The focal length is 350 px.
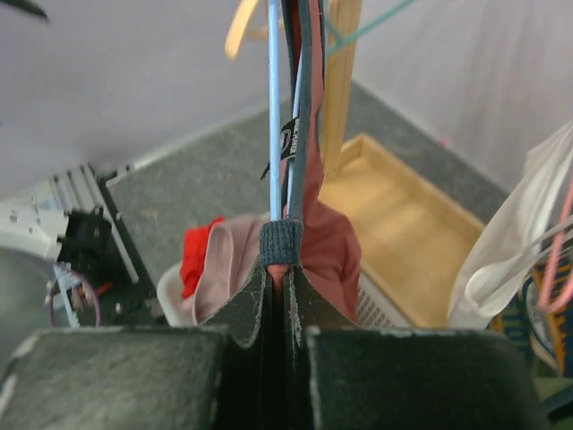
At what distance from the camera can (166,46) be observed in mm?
745

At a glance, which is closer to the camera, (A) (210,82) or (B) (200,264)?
(B) (200,264)

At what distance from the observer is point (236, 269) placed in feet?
1.681

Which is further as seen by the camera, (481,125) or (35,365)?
(481,125)

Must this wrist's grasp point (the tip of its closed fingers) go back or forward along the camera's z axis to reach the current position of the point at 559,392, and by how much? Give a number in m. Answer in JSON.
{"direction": "forward", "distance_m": 0.159}

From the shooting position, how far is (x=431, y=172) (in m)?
0.777

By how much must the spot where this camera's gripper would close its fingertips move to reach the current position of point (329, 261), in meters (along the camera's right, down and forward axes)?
(0.064, 0.044, 0.347)

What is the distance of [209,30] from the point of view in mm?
773

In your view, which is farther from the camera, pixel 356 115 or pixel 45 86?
pixel 356 115

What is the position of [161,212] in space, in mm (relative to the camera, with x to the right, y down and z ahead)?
(-260, -6, 735)

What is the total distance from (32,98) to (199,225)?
402 mm

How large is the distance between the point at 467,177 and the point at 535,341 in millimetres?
411

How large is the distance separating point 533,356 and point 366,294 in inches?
8.59

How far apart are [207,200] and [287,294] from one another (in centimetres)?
67.3

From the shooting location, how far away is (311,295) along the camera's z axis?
0.099 meters

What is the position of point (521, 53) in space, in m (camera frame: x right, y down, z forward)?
(0.414, -0.284, 0.606)

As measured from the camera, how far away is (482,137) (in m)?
0.746

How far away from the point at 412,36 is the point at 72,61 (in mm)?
711

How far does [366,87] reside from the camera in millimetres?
969

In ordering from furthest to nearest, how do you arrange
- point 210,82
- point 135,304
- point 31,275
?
1. point 210,82
2. point 31,275
3. point 135,304

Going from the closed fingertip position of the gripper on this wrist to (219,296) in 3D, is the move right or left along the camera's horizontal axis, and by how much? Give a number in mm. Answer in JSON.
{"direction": "left", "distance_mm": 95}

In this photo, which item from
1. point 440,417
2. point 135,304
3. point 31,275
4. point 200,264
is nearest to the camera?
point 440,417

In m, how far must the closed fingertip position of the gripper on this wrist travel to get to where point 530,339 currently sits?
0.463

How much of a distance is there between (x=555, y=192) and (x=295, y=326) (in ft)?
1.404

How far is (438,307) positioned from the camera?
0.589 metres

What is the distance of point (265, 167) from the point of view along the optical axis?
801 millimetres

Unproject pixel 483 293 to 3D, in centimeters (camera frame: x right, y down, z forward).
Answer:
(20.8, 8.1, 36.2)
